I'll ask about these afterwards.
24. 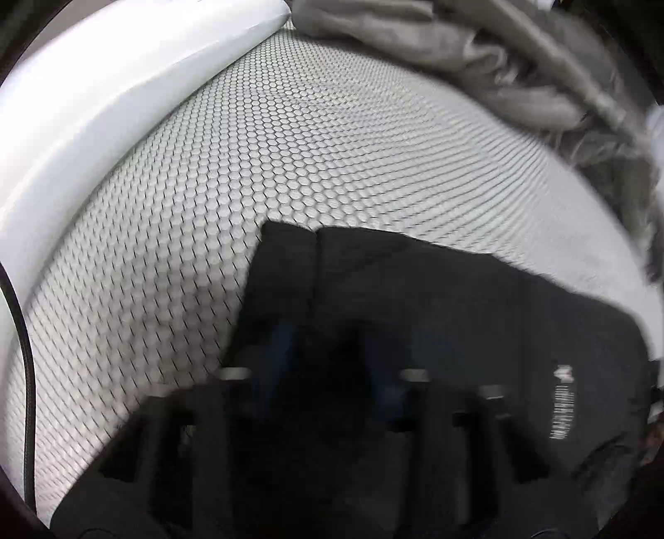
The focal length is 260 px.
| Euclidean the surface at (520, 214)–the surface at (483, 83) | 0.289 metres |
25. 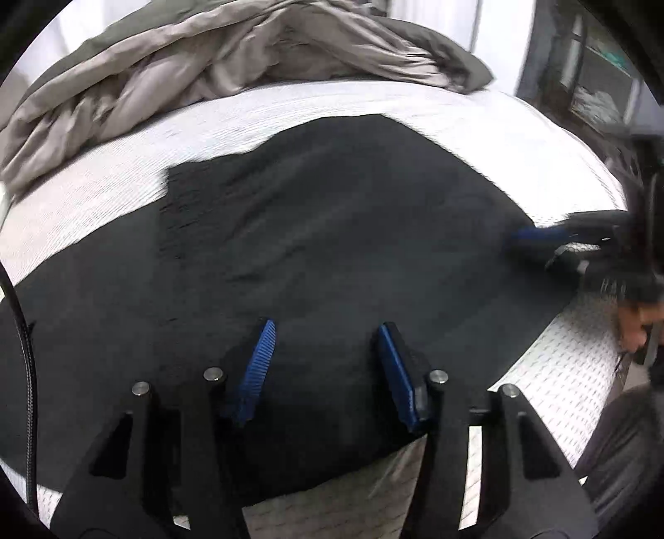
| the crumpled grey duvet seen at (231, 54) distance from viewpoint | 0.403 metres |
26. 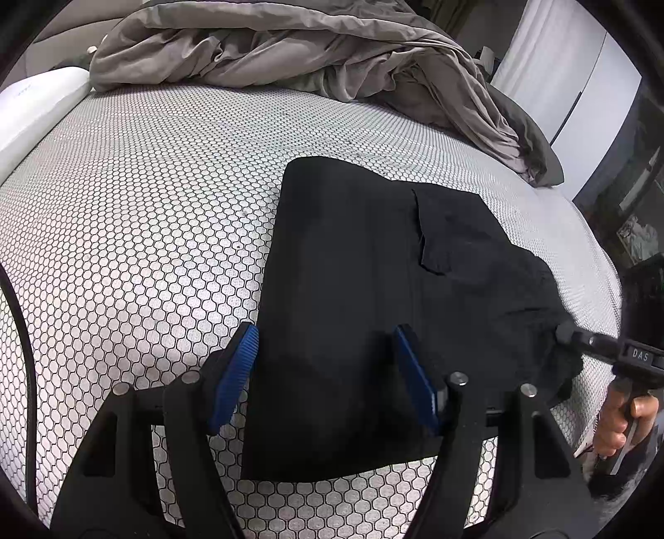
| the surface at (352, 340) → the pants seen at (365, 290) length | 0.031 metres |
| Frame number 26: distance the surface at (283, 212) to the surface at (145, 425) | 0.134 metres |
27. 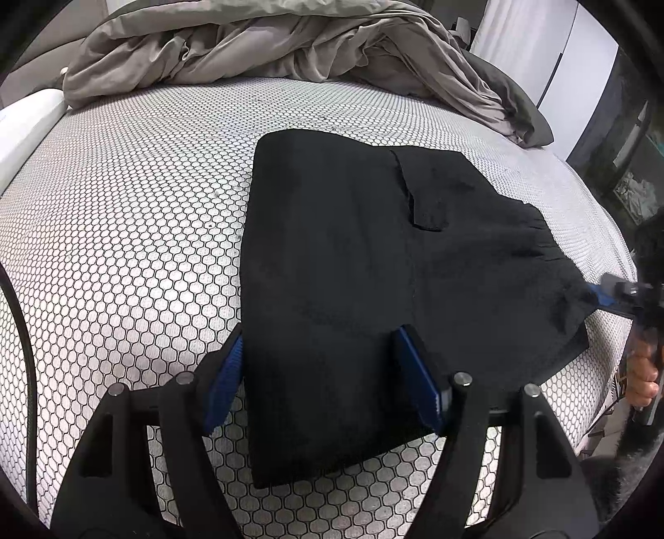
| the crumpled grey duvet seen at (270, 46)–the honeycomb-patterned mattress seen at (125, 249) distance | 0.403 metres |
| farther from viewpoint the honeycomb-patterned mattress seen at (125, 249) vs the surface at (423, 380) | the honeycomb-patterned mattress seen at (125, 249) |
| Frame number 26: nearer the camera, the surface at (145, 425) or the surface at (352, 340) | the surface at (145, 425) |
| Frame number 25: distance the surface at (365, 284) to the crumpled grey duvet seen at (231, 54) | 0.599 metres |
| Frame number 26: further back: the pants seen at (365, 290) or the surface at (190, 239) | the surface at (190, 239) |
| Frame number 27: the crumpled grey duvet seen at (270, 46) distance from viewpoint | 0.311 metres |
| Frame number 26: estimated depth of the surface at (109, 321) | 0.109 metres |
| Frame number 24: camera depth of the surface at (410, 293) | 0.163 metres |
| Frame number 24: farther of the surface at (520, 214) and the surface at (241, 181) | the surface at (520, 214) |
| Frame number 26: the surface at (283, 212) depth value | 0.154 metres |
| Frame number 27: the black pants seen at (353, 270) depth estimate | 0.136 metres |
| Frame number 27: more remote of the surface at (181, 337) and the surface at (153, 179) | the surface at (153, 179) |
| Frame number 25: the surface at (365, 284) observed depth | 0.140 metres |
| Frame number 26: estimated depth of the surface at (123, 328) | 0.110 metres |
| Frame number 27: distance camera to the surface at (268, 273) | 0.124 metres |
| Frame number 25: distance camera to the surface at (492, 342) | 0.123 metres |
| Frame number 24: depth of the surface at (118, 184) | 0.163 metres |
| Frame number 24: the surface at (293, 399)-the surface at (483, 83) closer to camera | the surface at (293, 399) |
